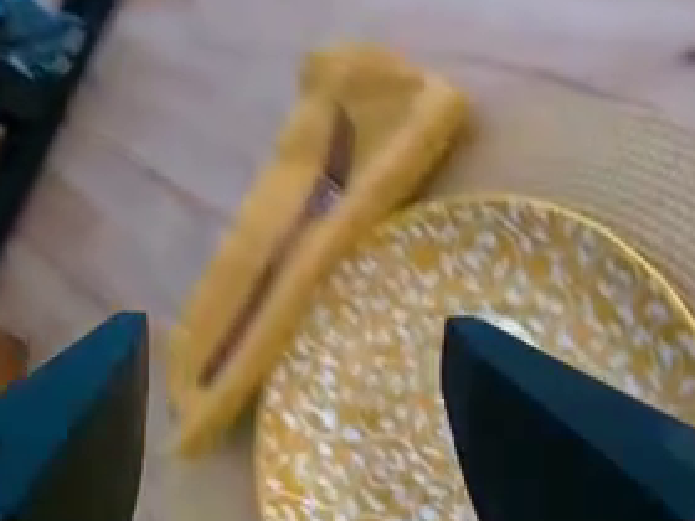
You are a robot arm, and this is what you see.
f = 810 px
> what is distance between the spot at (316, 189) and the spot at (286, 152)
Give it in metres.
About 0.034 m, straight-line.
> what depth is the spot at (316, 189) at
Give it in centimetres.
The depth is 45.4 cm.
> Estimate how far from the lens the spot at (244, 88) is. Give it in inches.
Roughly 21.1 in.
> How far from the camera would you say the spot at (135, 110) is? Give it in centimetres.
61.5 cm.
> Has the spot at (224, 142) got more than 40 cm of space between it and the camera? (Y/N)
Y.
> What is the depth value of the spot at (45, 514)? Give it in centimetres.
It's roughly 6.1 cm from the lens.
